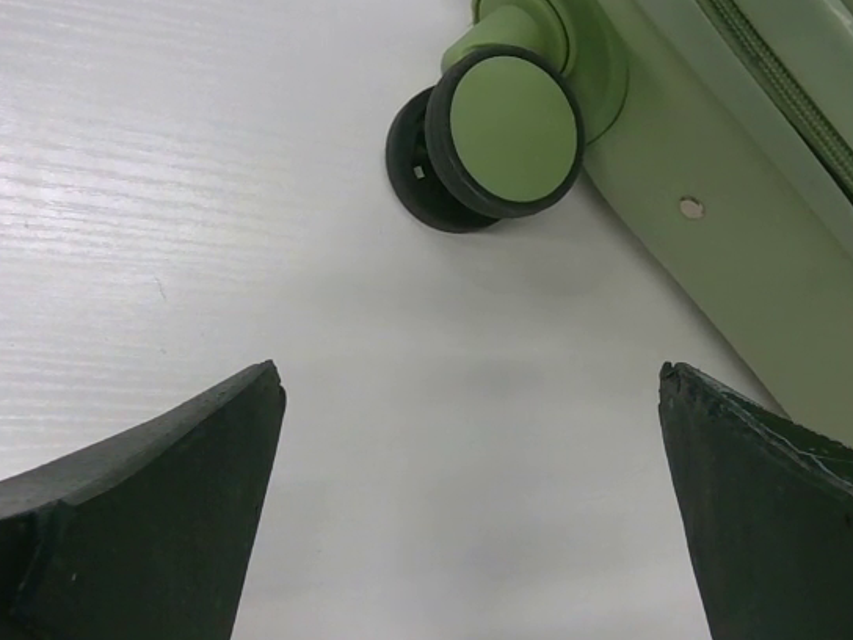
If the sage-green suitcase at (836, 94) were dragged vertically to the bottom of the photo, would the bottom-right quarter contain it?
Yes

Which way must the camera pan, right or left, for the sage-green suitcase at (836, 94) to leave the frame without ever passing the middle?
Left

